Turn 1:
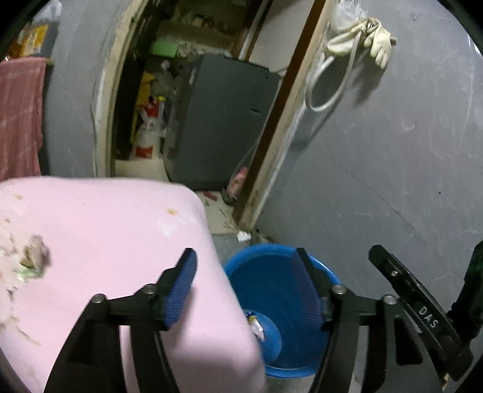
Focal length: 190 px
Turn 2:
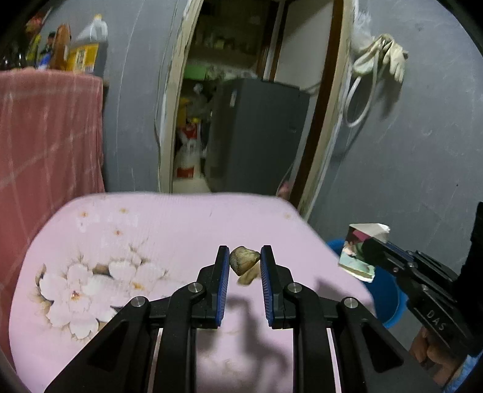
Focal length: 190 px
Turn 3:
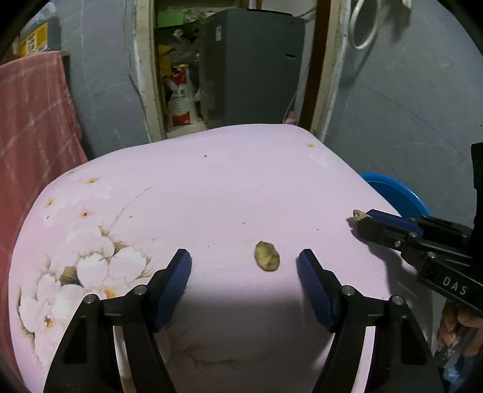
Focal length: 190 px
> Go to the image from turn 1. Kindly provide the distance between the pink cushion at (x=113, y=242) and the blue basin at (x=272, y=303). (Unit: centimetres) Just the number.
44.5
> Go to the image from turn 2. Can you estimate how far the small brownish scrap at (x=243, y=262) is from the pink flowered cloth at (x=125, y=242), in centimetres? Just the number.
17.4
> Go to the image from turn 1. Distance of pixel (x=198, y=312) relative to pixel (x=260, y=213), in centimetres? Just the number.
88.0
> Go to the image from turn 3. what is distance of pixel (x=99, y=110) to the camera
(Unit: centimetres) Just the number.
40.1
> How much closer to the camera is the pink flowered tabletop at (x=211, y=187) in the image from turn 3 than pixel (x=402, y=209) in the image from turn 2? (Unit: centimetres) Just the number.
38.6
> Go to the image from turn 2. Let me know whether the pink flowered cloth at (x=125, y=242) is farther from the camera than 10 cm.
yes
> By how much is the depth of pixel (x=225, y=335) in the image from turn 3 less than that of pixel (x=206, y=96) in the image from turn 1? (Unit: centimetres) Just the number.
79.7
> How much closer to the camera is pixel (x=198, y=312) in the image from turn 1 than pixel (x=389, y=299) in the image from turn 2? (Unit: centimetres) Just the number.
17.0
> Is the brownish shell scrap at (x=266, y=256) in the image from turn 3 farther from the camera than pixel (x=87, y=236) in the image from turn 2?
no
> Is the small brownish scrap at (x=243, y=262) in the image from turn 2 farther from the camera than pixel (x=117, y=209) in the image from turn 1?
no
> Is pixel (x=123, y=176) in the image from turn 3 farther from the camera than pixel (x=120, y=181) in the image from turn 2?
no
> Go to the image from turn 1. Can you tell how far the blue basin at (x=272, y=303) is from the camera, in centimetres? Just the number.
45.7
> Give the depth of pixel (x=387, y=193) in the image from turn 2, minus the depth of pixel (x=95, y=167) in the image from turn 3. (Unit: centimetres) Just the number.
44.6
